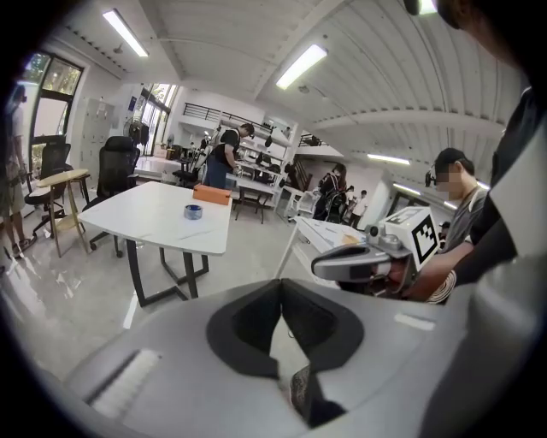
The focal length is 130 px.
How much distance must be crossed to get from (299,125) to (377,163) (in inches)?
135.47

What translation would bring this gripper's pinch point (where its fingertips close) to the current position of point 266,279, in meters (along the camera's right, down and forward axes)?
(-0.106, 0.618, 1.217)

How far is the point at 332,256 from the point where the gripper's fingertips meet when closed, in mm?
116

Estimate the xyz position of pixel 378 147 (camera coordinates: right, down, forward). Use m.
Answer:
(3.000, -2.055, 2.893)

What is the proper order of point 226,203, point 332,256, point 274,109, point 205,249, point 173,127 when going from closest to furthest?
point 332,256 → point 205,249 → point 226,203 → point 274,109 → point 173,127

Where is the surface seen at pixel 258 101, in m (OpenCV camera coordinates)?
(-0.436, -3.041, 2.672)

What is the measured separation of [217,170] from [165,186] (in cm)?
120.3

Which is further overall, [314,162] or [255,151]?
[314,162]

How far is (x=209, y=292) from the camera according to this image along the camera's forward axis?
0.933 meters

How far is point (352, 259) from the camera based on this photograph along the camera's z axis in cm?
15.1

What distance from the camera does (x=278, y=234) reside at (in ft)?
7.892

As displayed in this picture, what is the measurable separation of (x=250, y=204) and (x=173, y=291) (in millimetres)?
2061

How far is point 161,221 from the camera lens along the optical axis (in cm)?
43.8

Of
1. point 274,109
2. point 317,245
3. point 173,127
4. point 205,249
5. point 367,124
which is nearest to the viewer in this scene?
point 205,249

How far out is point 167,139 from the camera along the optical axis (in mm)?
4299

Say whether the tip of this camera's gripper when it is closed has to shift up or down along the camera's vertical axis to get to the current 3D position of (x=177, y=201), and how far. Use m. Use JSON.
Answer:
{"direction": "up", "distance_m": 0.151}

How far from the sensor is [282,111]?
9.654 ft

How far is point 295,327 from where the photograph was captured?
8.6 cm

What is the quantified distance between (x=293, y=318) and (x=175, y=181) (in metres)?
3.356

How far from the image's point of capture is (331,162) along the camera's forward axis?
5.455 meters

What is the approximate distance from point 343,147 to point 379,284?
5.118 m

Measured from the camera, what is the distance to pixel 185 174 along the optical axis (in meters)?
2.527

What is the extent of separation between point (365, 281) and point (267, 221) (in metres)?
2.734

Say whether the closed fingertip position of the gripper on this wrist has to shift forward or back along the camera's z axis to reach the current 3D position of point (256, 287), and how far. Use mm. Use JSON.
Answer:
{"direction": "back", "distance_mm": 19}

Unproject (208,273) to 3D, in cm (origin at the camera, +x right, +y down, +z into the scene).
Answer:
(-65.0, 53.8, 111.2)

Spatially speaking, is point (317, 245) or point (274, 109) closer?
point (317, 245)

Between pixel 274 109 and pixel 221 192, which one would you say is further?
pixel 274 109
